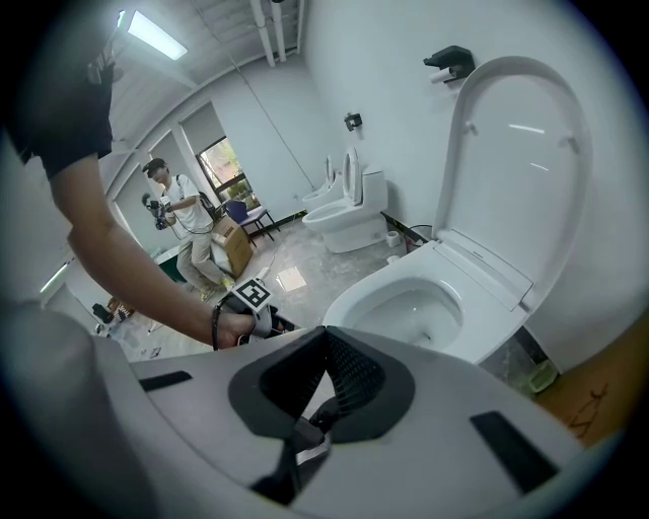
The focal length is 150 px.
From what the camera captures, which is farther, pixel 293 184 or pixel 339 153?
pixel 293 184

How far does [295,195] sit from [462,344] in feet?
9.069

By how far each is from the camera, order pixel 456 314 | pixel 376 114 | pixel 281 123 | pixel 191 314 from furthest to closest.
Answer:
pixel 281 123, pixel 376 114, pixel 456 314, pixel 191 314

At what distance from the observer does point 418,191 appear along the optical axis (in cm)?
92.7

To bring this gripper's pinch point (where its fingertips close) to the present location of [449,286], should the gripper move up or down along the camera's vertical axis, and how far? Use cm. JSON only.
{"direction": "down", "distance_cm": 3.6}

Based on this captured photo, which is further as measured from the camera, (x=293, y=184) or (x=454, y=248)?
(x=293, y=184)

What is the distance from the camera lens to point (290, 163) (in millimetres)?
2285

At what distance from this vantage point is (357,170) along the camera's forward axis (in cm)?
102.6

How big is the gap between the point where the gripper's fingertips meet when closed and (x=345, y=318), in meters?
0.371

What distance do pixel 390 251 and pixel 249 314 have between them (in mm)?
1178

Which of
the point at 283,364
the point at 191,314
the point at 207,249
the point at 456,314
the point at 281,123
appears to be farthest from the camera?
the point at 281,123

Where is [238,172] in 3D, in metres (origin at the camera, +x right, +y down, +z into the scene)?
(-1.705, -1.537, 2.465)

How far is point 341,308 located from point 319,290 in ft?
2.333

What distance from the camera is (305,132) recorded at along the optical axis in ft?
6.734

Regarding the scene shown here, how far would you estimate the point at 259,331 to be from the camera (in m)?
0.240

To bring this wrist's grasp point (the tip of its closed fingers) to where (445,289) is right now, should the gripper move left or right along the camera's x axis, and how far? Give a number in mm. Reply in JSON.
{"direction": "right", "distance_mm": 339}

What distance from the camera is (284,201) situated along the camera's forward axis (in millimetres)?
2593

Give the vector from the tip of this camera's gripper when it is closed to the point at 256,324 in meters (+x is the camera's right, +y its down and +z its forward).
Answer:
(-0.121, 0.070, 0.134)

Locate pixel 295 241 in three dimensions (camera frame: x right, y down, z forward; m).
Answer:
(-0.445, -0.168, 1.991)

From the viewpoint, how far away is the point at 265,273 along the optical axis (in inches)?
62.32

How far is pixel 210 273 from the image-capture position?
138.8 cm

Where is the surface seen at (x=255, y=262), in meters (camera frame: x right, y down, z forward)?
(-0.990, 0.099, 1.935)

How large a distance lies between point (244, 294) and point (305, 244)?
1.586 metres

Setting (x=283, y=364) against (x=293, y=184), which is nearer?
(x=283, y=364)

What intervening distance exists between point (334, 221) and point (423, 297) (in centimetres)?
88.2

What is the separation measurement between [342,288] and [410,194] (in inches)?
33.79

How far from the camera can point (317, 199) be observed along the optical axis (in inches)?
72.52
